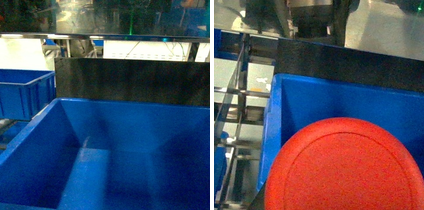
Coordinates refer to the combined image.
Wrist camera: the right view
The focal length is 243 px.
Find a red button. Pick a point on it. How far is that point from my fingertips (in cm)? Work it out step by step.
Where the fingertips would meet: at (330, 147), depth ≈ 10.0 cm
Red button: at (346, 179), depth ≈ 6.4 cm
Forward = object depth - fingertip depth = 6.4 - 10.0 = -3.6 cm
Right of the fingertips ≈ 0.1 cm
Down from the fingertips ≈ 0.1 cm
Distance = √(forward² + right² + down²) = √((-3.6)² + 0.1² + 0.1²) = 3.6 cm
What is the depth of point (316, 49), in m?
0.436
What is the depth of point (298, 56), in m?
0.441
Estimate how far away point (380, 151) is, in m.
0.066
